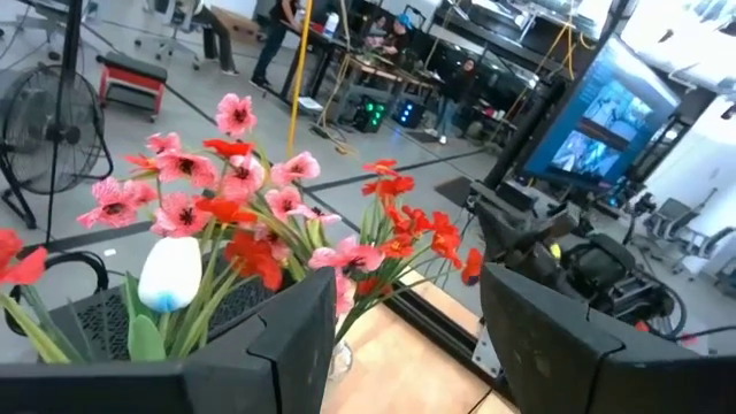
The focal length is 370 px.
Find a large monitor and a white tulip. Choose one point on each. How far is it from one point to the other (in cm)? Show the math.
Large monitor: pixel (619, 104), depth ≈ 113.6 cm
White tulip: pixel (169, 281), depth ≈ 22.5 cm
Gap across the image ≈ 96.2 cm
Depth gap = 113.6 - 22.5 = 91.1 cm
Straight-line distance = √(gap across the image² + depth gap²) = √(96.2² + 91.1²) = 132.5 cm
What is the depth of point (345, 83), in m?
4.363
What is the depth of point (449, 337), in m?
0.666
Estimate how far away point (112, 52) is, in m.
2.483
